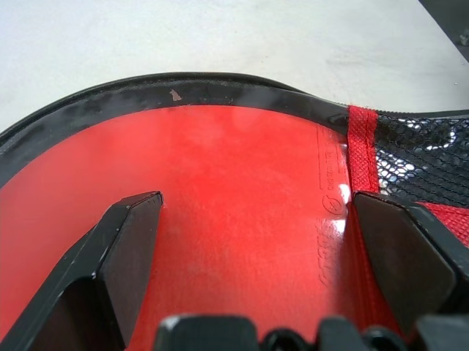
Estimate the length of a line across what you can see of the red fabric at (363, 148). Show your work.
Actual size: about 1.0 cm
Edge pixels: (349, 149), (374, 148)
Size in pixels = sqrt((374 - 349)^2 + (149 - 148)^2) = 25 px
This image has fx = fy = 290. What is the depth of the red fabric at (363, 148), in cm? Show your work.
Distance = focal length * actual size / size in pixels = 290 * 1.0 / 25 = 11.6 cm
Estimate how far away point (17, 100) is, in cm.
15.9
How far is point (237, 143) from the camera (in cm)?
12.6
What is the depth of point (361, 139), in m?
0.117
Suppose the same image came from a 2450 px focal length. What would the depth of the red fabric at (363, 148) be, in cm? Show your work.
Distance = focal length * actual size / size in pixels = 2450 * 1.0 / 25 = 98.0 cm
